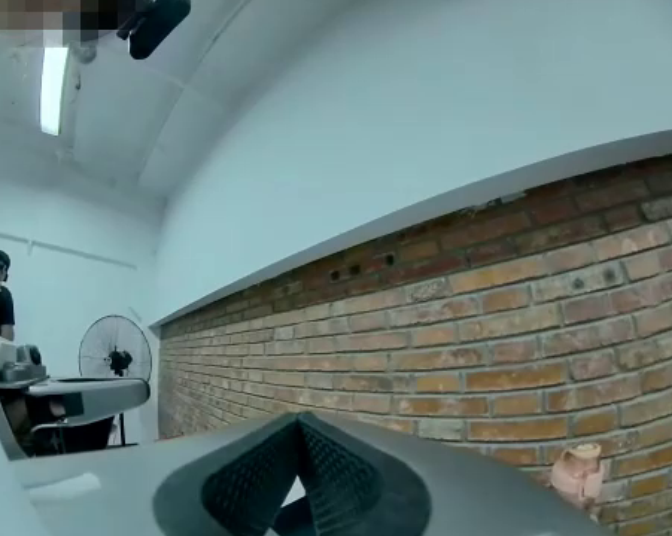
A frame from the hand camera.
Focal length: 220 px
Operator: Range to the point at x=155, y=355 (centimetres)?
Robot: The depth is 193 cm.
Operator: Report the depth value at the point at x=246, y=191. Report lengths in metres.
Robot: The point at x=246, y=191 sits about 1.08 m away.
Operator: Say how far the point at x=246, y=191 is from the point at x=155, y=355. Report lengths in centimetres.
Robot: 226 cm or so.
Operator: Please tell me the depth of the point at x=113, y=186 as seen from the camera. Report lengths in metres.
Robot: It's about 2.02 m away.
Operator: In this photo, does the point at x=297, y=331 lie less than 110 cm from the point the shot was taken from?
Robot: Yes.
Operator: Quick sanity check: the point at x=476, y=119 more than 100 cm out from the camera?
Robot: No.
